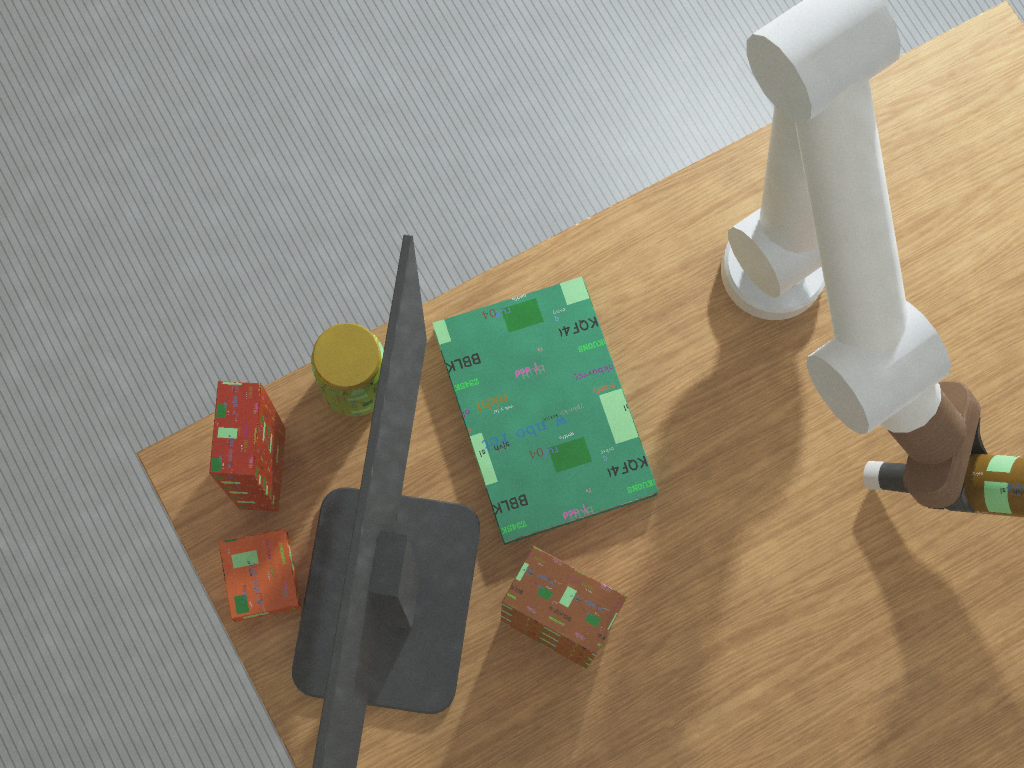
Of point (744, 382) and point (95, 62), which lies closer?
point (744, 382)

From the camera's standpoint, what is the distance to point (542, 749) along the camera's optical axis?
1.69 meters

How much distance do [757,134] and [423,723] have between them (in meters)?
0.75

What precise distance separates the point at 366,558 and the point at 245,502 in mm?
347

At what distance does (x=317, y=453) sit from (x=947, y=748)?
0.72 metres

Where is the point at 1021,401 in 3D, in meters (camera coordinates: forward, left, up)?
(1.792, -0.551, -0.019)

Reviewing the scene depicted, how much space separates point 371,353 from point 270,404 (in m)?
0.11

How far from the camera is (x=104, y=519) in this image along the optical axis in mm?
2478

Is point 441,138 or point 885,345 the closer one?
point 885,345

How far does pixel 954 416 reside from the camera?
5.122 feet

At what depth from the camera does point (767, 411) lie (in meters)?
1.79

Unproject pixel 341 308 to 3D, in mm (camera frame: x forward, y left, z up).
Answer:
(2564, 264, 117)

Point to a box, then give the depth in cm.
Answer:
(560, 607), 156.8 cm

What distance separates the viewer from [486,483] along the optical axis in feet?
5.71

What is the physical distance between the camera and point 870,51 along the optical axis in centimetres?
136.1

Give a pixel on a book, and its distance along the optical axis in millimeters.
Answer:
(544, 410), 1760 millimeters

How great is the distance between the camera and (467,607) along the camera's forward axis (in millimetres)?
1720

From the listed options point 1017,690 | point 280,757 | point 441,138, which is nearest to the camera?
point 1017,690

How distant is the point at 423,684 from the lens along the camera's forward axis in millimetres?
1699
